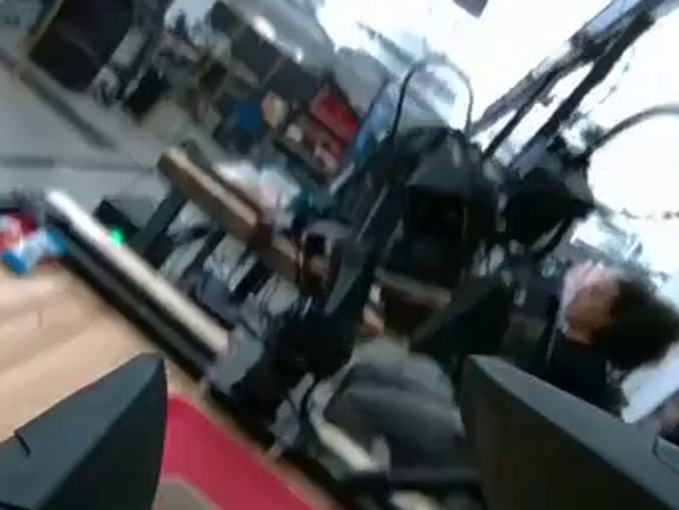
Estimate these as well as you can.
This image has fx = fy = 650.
Question: What's the distance between point (88, 0) and point (104, 453)? (in metres) A rough figure will do. Tell me briefly.
Answer: Straight line: 5.5 m.

Question: what is distance of point (265, 30) to the camera
(in metres) A rough figure will do. Answer in a sentence.
Answer: The depth is 4.9 m.

Question: When you look at this photo, can you tell me which of the two, point (88, 0) or point (104, 453), is positioned farther away from the camera that took it? Tell me briefly.
Answer: Farther: point (88, 0)

Question: Estimate how far from the lens point (283, 319) is. (in metres) A rough figure will do. Tell me briefly.
Answer: 0.7 m or so.

Question: Camera distance of point (46, 58)? (in metres) A rough figure will do. Answer in a sentence.
Answer: It's 4.9 m away.

Question: If I'm looking through this camera, how far away is point (299, 92)? (in metres) A rough figure will do. Tell me briefly.
Answer: 5.0 m or so.

Question: distance point (265, 30) and point (598, 493)
(in metres) A rough figure will do. Tell me briefly.
Answer: Around 5.2 m, point to point.

Question: I'm wondering how far point (283, 319) is from point (299, 92). (in metres) A rough figure will do. Tell me briefly.
Answer: About 4.5 m.

